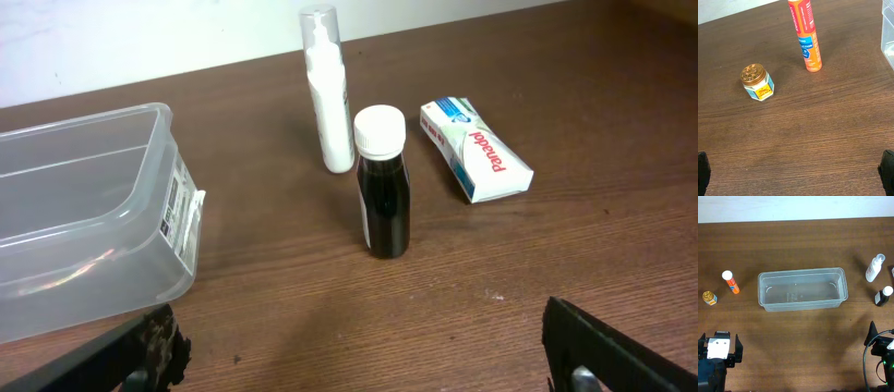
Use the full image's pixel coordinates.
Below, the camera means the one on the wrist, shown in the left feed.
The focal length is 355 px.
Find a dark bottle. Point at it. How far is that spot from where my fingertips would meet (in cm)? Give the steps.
Where the fingertips would meet: at (345, 324), depth ≈ 9.5 cm
Dark bottle: at (383, 186), depth ≈ 22.1 cm
Ahead = object depth - fingertip depth = 22.1 - 9.5 = 12.6 cm
Right of the fingertips ≈ 2.3 cm
Down from the fingertips ≈ -4.0 cm
Distance = √(ahead² + right² + down²) = √(12.6² + 2.3² + (-4.0)²) = 13.4 cm
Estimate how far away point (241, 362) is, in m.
0.226
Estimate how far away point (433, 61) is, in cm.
49.1
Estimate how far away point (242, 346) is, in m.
0.233
